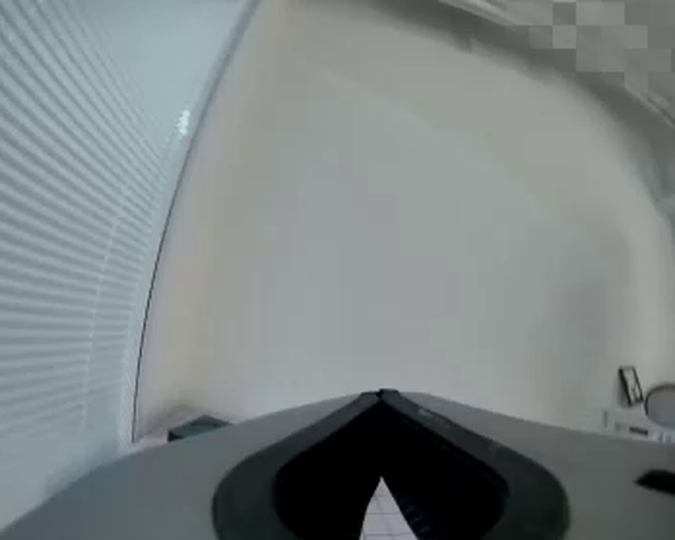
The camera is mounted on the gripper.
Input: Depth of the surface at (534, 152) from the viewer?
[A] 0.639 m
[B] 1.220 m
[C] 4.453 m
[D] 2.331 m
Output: [B]
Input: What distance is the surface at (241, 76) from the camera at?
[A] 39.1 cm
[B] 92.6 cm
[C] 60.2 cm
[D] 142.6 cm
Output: [B]
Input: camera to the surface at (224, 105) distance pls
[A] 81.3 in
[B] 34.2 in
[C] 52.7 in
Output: [B]
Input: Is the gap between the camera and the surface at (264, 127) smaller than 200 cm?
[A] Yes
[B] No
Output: [A]
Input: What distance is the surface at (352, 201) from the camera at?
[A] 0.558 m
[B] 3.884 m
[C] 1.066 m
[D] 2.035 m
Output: [C]
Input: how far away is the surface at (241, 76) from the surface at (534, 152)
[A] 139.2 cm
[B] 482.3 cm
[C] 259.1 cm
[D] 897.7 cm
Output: [A]
